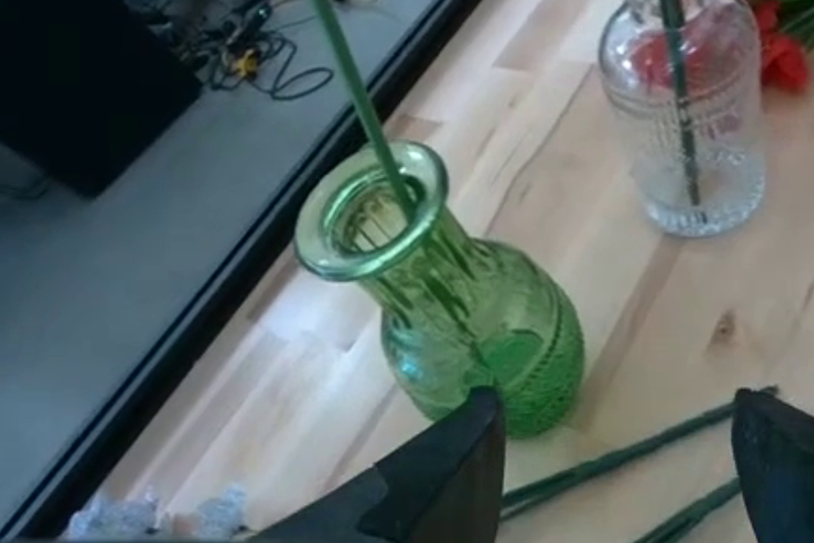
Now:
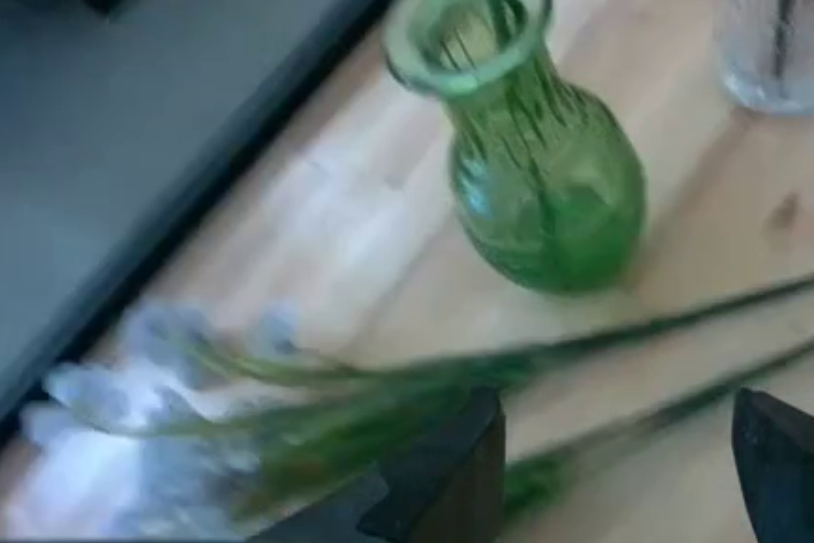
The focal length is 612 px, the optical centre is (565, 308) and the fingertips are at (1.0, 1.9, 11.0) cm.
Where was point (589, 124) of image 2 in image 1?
[509, 277]
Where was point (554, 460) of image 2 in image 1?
out of view
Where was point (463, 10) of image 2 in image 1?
[370, 193]
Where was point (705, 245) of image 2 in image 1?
[651, 373]
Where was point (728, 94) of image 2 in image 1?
[654, 224]
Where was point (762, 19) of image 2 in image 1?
[669, 157]
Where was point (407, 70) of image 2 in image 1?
[316, 260]
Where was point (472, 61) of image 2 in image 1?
[389, 236]
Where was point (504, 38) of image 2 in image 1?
[411, 213]
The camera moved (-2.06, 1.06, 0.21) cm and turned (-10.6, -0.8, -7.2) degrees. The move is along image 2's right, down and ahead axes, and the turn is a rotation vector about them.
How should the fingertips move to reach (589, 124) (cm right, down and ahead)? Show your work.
Match in image 1: (509, 277)
Lens distortion: small
Corrected for the turn = (509, 277) rotated by (10.6, 0.8, 7.2) degrees = (528, 155)
Shift in x = 528 - 589 = -61 px
Pixels from centre = 528 - 565 = -37 px
Depth = (focal length * move right - pixels from centre * move ahead) / shift = (612 * (-2.06) - (-37) * 0.21) / (-61) = (-1260.72 - (-7.77)) / (-61) = -1252.95 / (-61) = 20.5 cm
Right of the camera = (x - centre x) * depth / focal length = (589 - 565) * 20.5 / 612 = 0.8 cm
Down from the camera = (y - centre y) * depth / focal length = (124 - 308) * 20.5 / 612 = -6.2 cm
From the fingertips = (right, down, depth) - fingertips = (0.8, -6.2, 20.5) - (1.0, 1.9, 11.0) = (-0.2, -8.1, 9.5) cm
If I closed now, would that point be between the fingertips? no
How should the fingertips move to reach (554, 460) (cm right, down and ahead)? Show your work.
Match in image 1: out of view, so can't triangulate
Depth ≈ 24.8 cm
Right of the camera = (x - centre x) * depth / focal length = (554 - 565) * 24.8 / 612 = -0.4 cm
Down from the camera = (y - centre y) * depth / focal length = (460 - 308) * 24.8 / 612 = 6.2 cm
From the fingertips = (right, down, depth) - fingertips = (-0.4, 6.2, 24.8) - (1.0, 1.9, 11.0) = (-1.4, 4.3, 13.8) cm
If I closed now, would that point be between the fingertips? no
